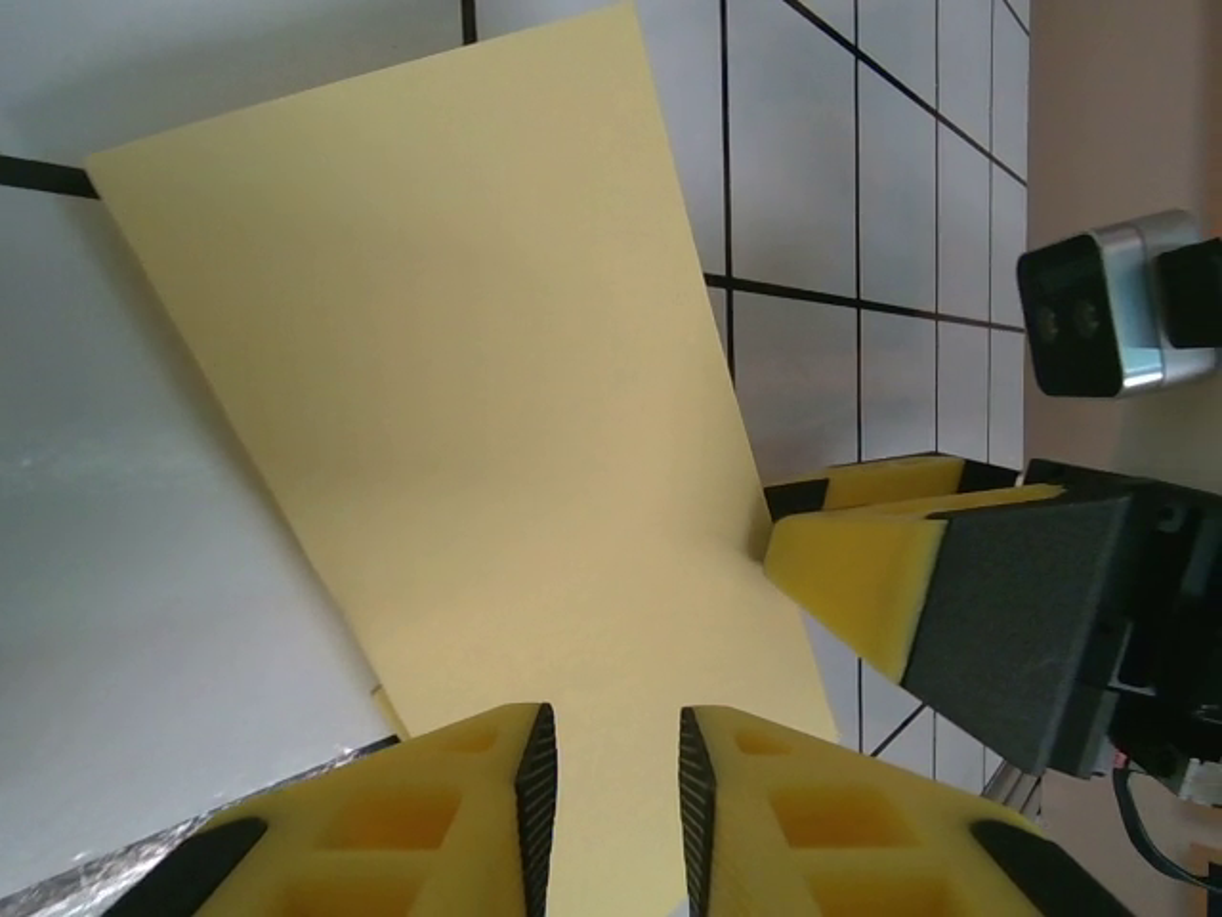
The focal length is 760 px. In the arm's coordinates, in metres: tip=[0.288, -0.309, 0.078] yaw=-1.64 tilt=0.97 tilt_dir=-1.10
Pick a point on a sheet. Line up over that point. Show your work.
Sheet: at (478, 383)
Where the gripper would land: (335, 649)
Error right in the picture ≈ 0.018 m
Error up in the picture ≈ 0.047 m
Picture right, in the arm's axes = (cos(yaw), sin(yaw)) = (cos(-1.64), sin(-1.64)) = (-0.069, -0.998)
Picture up, in the arm's axes = (-sin(yaw), cos(yaw)) = (0.998, -0.069)
Move = error right * picture right + error up * picture up = 0.018 * (-0.069, -0.998) + 0.047 * (0.998, -0.069) = (0.046, -0.021) m
Target = tip + move = (0.288, -0.309) + (0.046, -0.021) = (0.334, -0.330) m
Length of the move = sqrt(0.046^2 + (-0.021)^2) = 0.051 m
Lined up already (within 0.02 m)? 0.051 >= 0.02, so no
